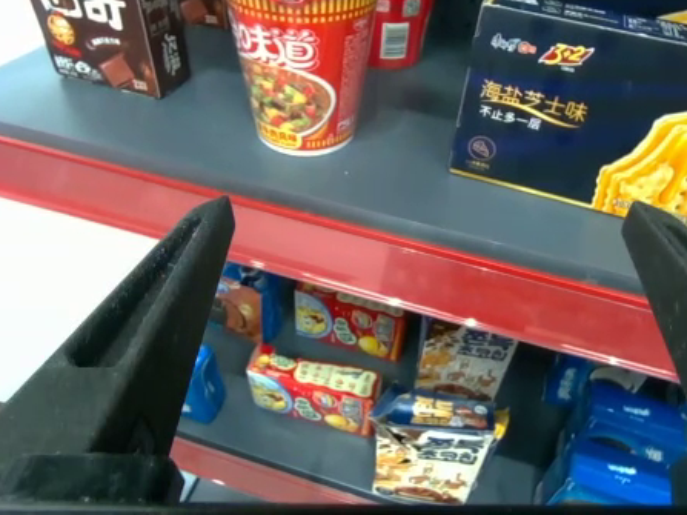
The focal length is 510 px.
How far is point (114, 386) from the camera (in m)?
0.07
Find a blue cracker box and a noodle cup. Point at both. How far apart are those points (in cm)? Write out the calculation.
Blue cracker box: pixel (626, 108), depth ≈ 26.4 cm
Noodle cup: pixel (302, 2), depth ≈ 25.1 cm
Gap in the image plane ≈ 17.3 cm
Depth gap = 26.4 − 25.1 = 1.3 cm
Straight-line distance = √(gap in the image plane² + depth gap²) = √(17.3² + 1.3²) = 17.3 cm
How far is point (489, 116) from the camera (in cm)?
29.0
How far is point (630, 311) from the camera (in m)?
0.27
